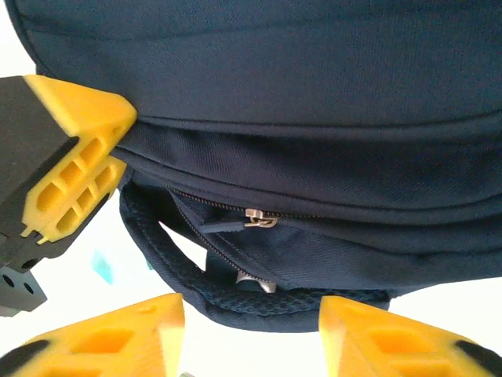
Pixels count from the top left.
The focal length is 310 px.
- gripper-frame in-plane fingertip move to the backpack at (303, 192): right: 19 millimeters, up: 20 millimeters
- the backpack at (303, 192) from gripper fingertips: 46 millimeters
